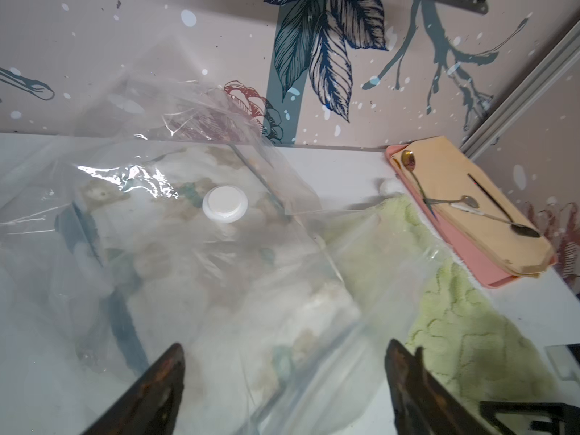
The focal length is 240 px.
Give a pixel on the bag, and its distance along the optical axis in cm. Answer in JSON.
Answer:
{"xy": [199, 272], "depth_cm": 26.2}

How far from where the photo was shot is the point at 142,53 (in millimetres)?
416

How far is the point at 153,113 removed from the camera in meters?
0.483

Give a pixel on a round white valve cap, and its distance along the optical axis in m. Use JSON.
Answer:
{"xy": [225, 204], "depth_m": 0.320}

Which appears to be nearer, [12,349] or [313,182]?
[12,349]

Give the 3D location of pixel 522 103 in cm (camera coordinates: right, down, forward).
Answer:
(61.1, -28.2, 65.4)

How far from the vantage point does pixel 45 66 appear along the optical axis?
39.4cm

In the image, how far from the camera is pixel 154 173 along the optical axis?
1.064 feet

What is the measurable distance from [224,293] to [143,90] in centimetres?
42.6

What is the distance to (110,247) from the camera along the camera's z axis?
10.10 inches

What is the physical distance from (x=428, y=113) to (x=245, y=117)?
50.4cm

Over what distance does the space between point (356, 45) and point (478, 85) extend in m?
0.391

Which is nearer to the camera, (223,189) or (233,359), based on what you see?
(233,359)

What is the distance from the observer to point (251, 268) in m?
0.279

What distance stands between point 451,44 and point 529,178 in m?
0.395

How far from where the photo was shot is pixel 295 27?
449 millimetres

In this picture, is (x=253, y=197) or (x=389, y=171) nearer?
(x=253, y=197)

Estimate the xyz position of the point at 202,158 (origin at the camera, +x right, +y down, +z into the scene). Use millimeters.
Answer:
(-132, -83, 361)

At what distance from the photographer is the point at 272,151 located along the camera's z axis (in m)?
0.563
